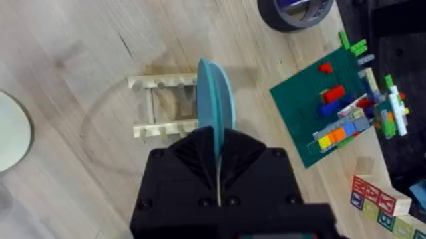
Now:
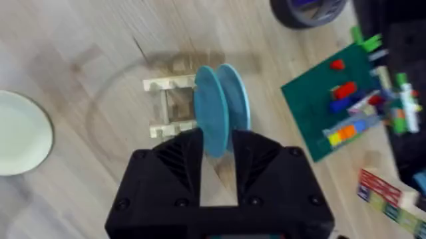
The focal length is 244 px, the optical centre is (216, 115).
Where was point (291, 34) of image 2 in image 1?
[279, 37]
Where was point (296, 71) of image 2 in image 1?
[285, 73]
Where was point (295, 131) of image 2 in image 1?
[284, 134]
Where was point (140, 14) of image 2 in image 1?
[127, 12]
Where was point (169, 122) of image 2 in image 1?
[154, 122]
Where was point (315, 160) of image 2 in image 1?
[306, 165]
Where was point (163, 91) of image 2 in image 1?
[149, 90]
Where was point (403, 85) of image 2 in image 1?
[390, 87]
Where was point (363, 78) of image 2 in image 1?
[352, 81]
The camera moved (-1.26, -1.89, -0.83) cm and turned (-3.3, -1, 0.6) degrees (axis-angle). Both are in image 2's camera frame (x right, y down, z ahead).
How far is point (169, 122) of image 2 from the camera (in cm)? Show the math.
Same point in image 1: (154, 122)
Lens distortion: small
Corrected for the turn = (154, 122) rotated by (3.3, 1, -0.6) degrees = (159, 109)
Parallax in y = 109 - 122 = -13 px
Pixels from centre = 109 - 115 = -6 px
Depth = (focal length * move down - pixels from centre * move ahead) / parallax = (244 * (-1.89) - (-6) * (-0.83)) / (-13) = (-461.16 - 4.98) / (-13) = -466.14 / (-13) = 35.9 cm
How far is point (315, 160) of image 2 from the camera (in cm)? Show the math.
Same point in image 1: (306, 165)
Lens distortion: small
Corrected for the turn = (306, 165) rotated by (3.3, 1, -0.6) degrees = (310, 150)
Parallax in y = 150 - 160 = -10 px
Pixels from centre = 150 - 115 = 35 px
Depth = (focal length * move down - pixels from centre * move ahead) / parallax = (244 * (-1.89) - 35 * (-0.83)) / (-10) = (-461.16 - (-29.05)) / (-10) = -432.11 / (-10) = 43.2 cm
